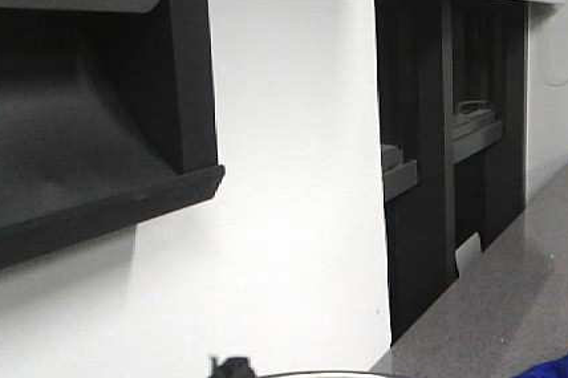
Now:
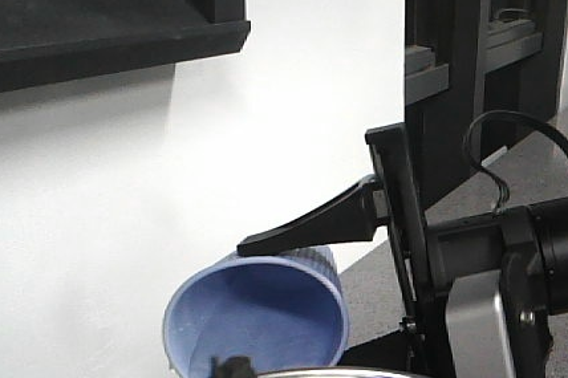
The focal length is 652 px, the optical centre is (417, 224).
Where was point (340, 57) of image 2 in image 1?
[317, 180]
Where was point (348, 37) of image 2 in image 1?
[324, 159]
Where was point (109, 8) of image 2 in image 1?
[60, 175]
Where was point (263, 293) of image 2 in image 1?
out of view
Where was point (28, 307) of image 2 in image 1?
out of view
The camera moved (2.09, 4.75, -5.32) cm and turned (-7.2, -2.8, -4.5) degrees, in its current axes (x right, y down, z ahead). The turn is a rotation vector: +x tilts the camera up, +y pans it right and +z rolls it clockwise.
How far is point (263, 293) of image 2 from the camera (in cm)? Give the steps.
Same point in image 1: out of view, so can't triangulate
Depth by eye ≈ 35.7 cm
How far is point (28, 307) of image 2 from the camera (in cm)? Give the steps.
Same point in image 1: out of view, so can't triangulate
Depth by eye ≈ 44.5 cm
